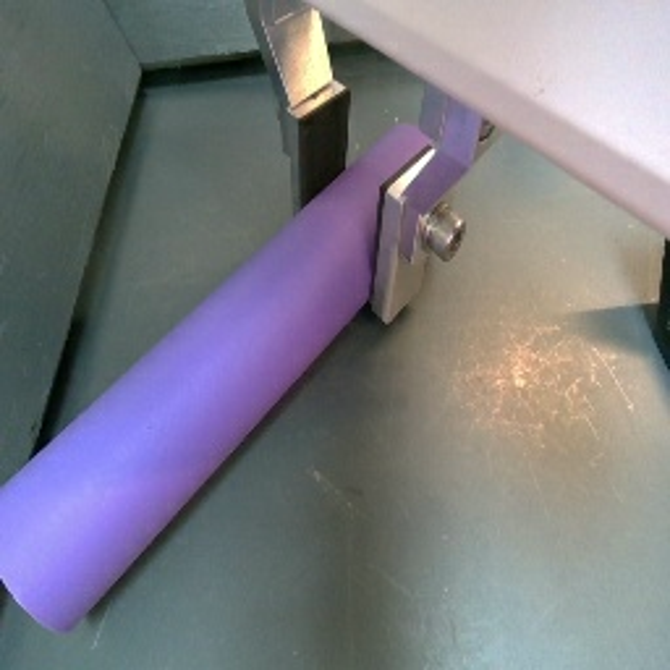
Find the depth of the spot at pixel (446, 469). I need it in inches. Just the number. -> 4.9
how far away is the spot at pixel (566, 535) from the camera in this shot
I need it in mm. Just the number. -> 113
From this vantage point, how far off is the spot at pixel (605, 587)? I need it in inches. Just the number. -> 4.2
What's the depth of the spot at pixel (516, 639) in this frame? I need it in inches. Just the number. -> 4.1
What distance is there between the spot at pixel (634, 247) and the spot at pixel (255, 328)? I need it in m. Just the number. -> 0.146
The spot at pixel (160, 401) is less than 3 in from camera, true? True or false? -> false
